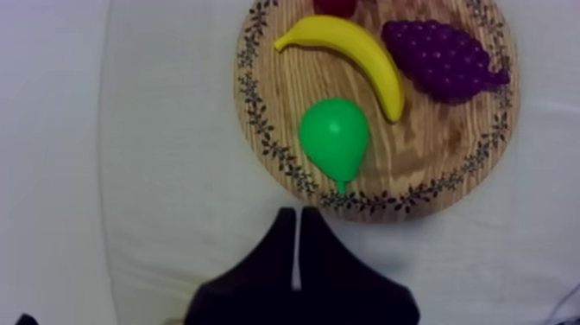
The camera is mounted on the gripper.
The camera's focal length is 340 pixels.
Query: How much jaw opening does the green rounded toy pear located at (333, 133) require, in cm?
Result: Looks like 6.6 centimetres.
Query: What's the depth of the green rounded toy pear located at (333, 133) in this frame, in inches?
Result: Roughly 12.1 inches.
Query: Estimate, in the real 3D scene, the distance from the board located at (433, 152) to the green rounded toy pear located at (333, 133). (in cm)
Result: roughly 11.9 centimetres
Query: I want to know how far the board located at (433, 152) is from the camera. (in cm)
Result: 33.6 centimetres, roughly.
